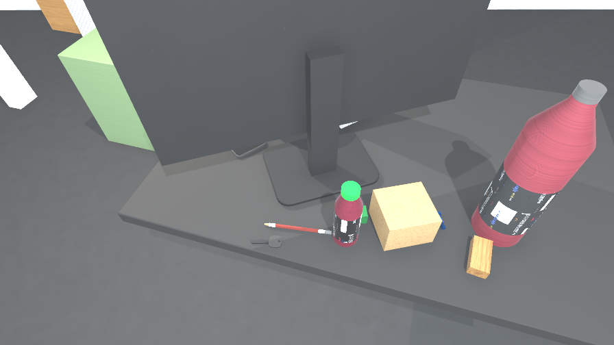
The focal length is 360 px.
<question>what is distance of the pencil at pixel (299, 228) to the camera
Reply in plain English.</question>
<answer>By my estimate, the pencil at pixel (299, 228) is 66.6 centimetres from the camera.</answer>
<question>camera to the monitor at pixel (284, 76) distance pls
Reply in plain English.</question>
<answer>The range from the camera to the monitor at pixel (284, 76) is 58.1 centimetres.</answer>
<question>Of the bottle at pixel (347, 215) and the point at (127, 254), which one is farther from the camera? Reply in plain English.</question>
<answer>Between the bottle at pixel (347, 215) and the point at (127, 254), the one that lies farther from the camera is the point at (127, 254).</answer>
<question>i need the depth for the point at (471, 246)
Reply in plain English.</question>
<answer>The point at (471, 246) appears at a camera distance of 62.9 centimetres.</answer>
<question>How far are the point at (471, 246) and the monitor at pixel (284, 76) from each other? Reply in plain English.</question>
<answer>As the crow flies, the point at (471, 246) to the monitor at pixel (284, 76) is 43.4 centimetres.</answer>
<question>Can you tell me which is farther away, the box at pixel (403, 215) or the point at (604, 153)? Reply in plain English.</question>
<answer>Of the box at pixel (403, 215) and the point at (604, 153), the more remote from the camera is the point at (604, 153).</answer>
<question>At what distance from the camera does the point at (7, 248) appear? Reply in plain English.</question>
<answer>Looking through the camera, the point at (7, 248) is about 167.9 centimetres away.</answer>
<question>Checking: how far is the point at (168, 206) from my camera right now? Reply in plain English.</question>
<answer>The depth of the point at (168, 206) is 71.3 centimetres.</answer>
